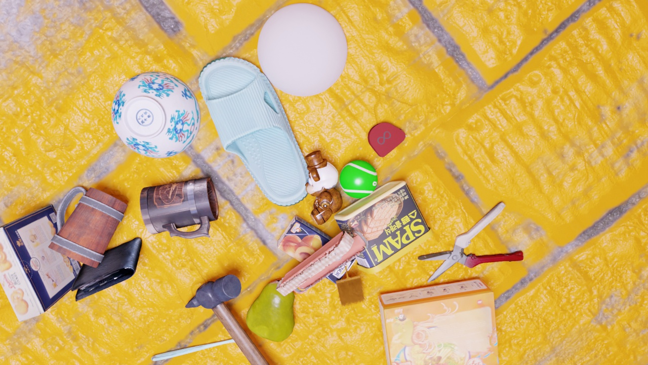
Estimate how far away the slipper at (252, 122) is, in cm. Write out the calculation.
Opposite edges: (223, 57), (286, 206)
Actual size parallel to the image plane: about 26.6 cm
Size in the image = sqrt((286 - 223)^2 + (206 - 57)^2) = 162 px
Focal length: about 460 px
Distance = focal length * actual size / size in the image = 460 * 26.6 / 162 = 75.5 cm
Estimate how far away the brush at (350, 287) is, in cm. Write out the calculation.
Opposite edges: (345, 270), (353, 303)
Actual size parallel to the image plane: about 5.9 cm
Size in the image = sqrt((353 - 345)^2 + (303 - 270)^2) = 34 px
Distance = focal length * actual size / size in the image = 460 * 5.9 / 34 = 79.8 cm
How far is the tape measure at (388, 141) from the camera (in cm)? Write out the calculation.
Opposite edges: (374, 151), (401, 129)
Actual size parallel to the image plane: about 6.0 cm
Size in the image = sqrt((401 - 374)^2 + (151 - 129)^2) = 35 px
Distance = focal length * actual size / size in the image = 460 * 6.0 / 35 = 78.9 cm
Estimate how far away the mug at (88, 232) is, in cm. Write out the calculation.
Opposite edges: (102, 191), (70, 257)
Actual size parallel to the image plane: about 12.2 cm
Size in the image = sqrt((102 - 70)^2 + (257 - 191)^2) = 73 px
Distance = focal length * actual size / size in the image = 460 * 12.2 / 73 = 76.9 cm
